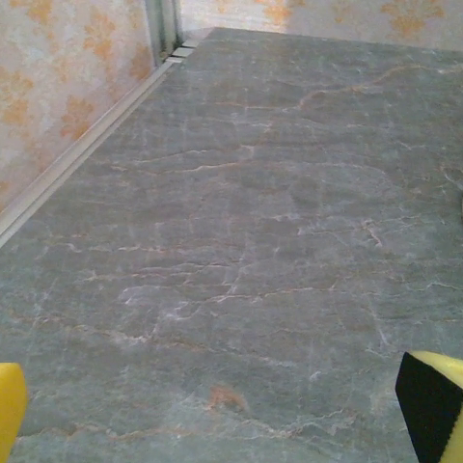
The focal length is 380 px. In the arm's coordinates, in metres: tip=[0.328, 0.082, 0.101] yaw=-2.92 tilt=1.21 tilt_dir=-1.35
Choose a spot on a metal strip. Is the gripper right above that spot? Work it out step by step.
Metal strip: pixel (26, 207)
Going straight down, the gripper lands: below the image
Gap right in the image ≈ -0.136 m
Gap up in the image ≈ 0.163 m
Image right, in the arm's axes = (cos(yaw), sin(yaw)) = (cos(-2.92), sin(-2.92)) = (-0.976, -0.220)
Image up, in the arm's axes = (-sin(yaw), cos(yaw)) = (0.220, -0.976)
Move = gap right × image right + gap up × image up = -0.136 × (-0.976, -0.220) + 0.163 × (0.220, -0.976) = (0.169, -0.129) m
Goal = tip + move = (0.328, 0.082) + (0.169, -0.129) = (0.497, -0.047) m
Distance to move = √(0.169² + (-0.129)²) = 0.213 m
Lined up (within 0.02 m)? 0.213 ≥ 0.02, so no
